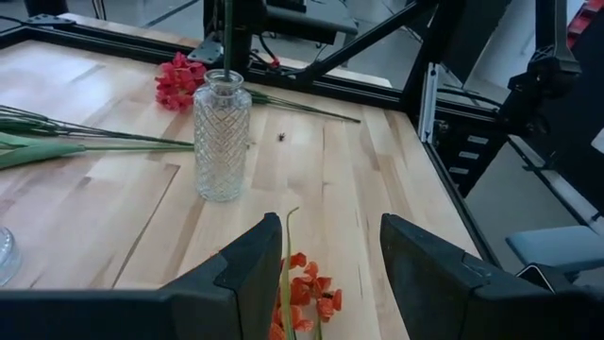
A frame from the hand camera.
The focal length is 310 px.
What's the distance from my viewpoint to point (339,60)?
56.7 centimeters.
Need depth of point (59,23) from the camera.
57.6 centimeters.
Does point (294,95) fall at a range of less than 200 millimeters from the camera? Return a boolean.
False
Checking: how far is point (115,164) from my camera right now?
34.9 centimeters.
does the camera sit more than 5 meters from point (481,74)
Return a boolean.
False
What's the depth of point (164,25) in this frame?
302.9 centimeters.
